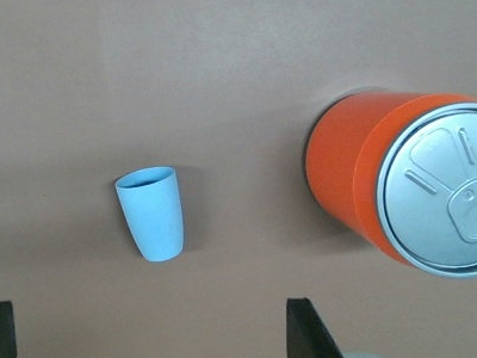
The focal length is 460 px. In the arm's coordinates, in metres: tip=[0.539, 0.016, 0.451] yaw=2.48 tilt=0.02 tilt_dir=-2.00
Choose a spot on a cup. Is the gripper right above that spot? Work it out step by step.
Cup: at (150, 213)
Where the gripper would land: (172, 151)
Offset right in the picture ≈ -0.027 m
Offset up in the picture ≈ -0.068 m
Picture right, in the arm's axes = (cos(yaw), sin(yaw)) = (cos(2.48), sin(2.48)) = (-0.789, 0.614)
Picture up, in the arm's axes = (-sin(yaw), cos(yaw)) = (-0.614, -0.789)
Move = offset right × picture right + offset up × picture up = -0.027 × (-0.789, 0.614) + (-0.068) × (-0.614, -0.789) = (0.063, 0.037) m
New position = tip + move = (0.539, 0.016) + (0.063, 0.037) = (0.602, 0.053) m
Length of the move = √(0.063² + 0.037²) = 0.073 m
Lined up (within 0.02 m)? 0.073 ≥ 0.02, so no
